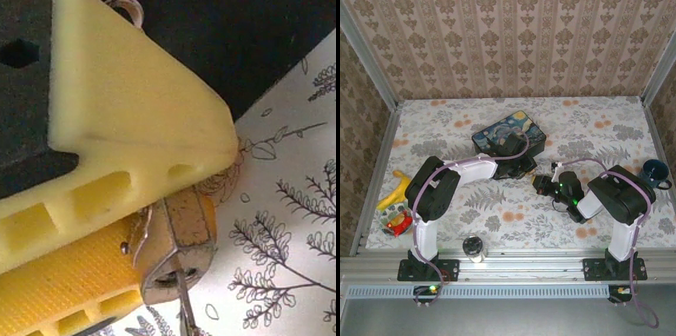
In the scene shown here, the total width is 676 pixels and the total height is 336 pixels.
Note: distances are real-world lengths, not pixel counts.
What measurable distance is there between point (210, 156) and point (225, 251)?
0.047 meters

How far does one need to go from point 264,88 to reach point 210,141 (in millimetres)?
59

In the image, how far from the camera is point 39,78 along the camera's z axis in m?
0.077

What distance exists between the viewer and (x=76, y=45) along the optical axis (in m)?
0.082

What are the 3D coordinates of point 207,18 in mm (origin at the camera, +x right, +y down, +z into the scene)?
(12, -44, 137)

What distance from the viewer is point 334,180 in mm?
121

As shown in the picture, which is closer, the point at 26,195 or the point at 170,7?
the point at 26,195

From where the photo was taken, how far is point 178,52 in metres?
0.144

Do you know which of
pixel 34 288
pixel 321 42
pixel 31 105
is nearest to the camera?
pixel 31 105

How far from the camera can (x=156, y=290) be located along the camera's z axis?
0.128m

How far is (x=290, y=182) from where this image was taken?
13.3 cm

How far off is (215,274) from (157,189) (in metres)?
0.053

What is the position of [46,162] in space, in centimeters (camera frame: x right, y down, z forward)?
(-1.9, -0.1, 7.3)

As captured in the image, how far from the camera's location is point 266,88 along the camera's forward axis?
0.156 metres

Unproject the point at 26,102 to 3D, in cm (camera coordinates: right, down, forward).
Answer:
(-2.2, -1.0, 7.5)

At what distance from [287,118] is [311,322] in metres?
0.064

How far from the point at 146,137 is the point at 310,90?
7.4cm

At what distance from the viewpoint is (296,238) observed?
0.123 m

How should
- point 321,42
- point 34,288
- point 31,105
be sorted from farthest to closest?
point 321,42 → point 34,288 → point 31,105

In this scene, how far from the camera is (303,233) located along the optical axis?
0.122 metres

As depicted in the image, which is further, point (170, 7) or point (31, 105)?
point (170, 7)

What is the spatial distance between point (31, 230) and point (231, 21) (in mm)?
87
